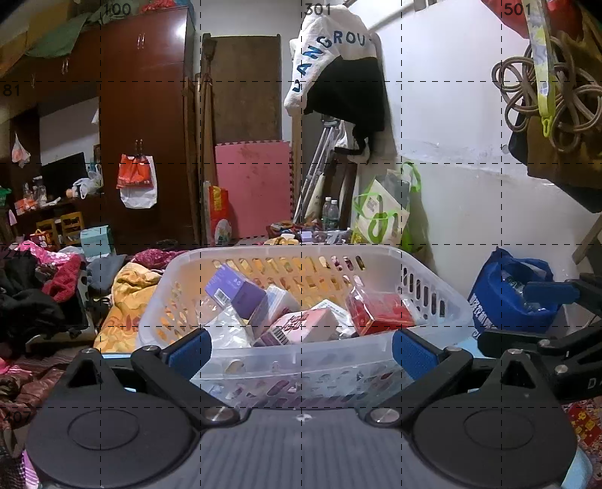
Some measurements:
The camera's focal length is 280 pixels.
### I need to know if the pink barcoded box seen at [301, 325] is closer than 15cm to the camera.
No.

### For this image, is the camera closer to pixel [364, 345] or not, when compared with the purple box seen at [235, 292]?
Yes.

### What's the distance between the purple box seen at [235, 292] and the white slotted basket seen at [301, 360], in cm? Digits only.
12.8

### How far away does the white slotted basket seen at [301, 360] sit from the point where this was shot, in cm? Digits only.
17.7

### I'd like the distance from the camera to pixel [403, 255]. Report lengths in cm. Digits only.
34.4

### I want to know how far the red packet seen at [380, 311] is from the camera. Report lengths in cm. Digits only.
25.1

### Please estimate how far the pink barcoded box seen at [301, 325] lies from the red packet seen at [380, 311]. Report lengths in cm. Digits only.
7.4

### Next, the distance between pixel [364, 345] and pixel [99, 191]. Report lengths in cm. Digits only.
261.6

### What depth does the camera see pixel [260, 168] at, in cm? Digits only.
258.8

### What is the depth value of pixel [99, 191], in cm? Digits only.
193.2

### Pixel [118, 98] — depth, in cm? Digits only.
161.5

